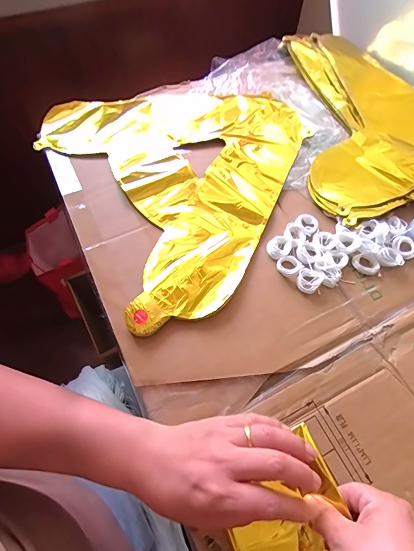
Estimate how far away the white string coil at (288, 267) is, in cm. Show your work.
Opposite edges: (280, 258), (297, 274)
Actual size ≈ 2.7 cm
Size in pixels = √((297 - 280)² + (274 - 258)²) = 23 px
Focal length ≈ 340 px
Depth = focal length · actual size / size in pixels = 340 · 2.7 / 23 = 39.9 cm
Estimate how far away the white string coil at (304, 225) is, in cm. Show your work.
Opposite edges: (299, 215), (315, 232)
Actual size ≈ 2.9 cm
Size in pixels = √((315 - 299)² + (232 - 215)²) = 23 px
Depth = focal length · actual size / size in pixels = 340 · 2.9 / 23 = 42.9 cm
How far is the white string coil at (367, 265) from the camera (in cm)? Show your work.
Opposite edges: (351, 264), (379, 264)
Actual size ≈ 3.3 cm
Size in pixels = 379 - 351 = 28 px
Depth = focal length · actual size / size in pixels = 340 · 3.3 / 28 = 40.1 cm
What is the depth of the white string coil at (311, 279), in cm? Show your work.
Opposite edges: (297, 275), (322, 283)
Actual size ≈ 2.9 cm
Size in pixels = √((322 - 297)² + (283 - 275)²) = 26 px
Depth = focal length · actual size / size in pixels = 340 · 2.9 / 26 = 37.9 cm
